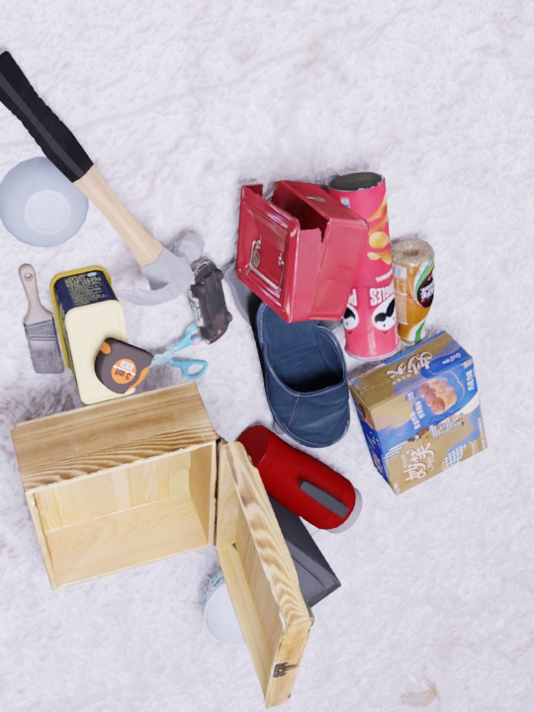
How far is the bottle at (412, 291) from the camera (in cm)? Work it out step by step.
Opposite edges: (407, 236), (414, 344)
Actual size across the view ≈ 14.4 cm
Apparent size = √((414 - 407)² + (344 - 236)²) = 108 px
Focal length ≈ 910 px
Distance = focal length · actual size / apparent size = 910 · 14.4 / 108 = 121.3 cm
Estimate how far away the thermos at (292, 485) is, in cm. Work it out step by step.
Opposite edges: (237, 437), (359, 514)
Actual size across the view ≈ 20.2 cm
Apparent size = √((359 - 237)² + (514 - 437)²) = 144 px
Distance = focal length · actual size / apparent size = 910 · 20.2 / 144 = 127.7 cm
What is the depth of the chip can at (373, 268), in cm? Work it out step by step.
Opposite edges: (356, 172), (377, 359)
Actual size across the view ≈ 23.5 cm
Apparent size = √((377 - 356)² + (359 - 172)²) = 188 px
Distance = focal length · actual size / apparent size = 910 · 23.5 / 188 = 113.8 cm
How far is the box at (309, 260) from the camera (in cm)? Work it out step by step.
Opposite edges: (299, 181), (299, 322)
Actual size across the view ≈ 16.2 cm
Apparent size = 322 - 181 = 141 px
Distance = focal length · actual size / apparent size = 910 · 16.2 / 141 = 104.6 cm
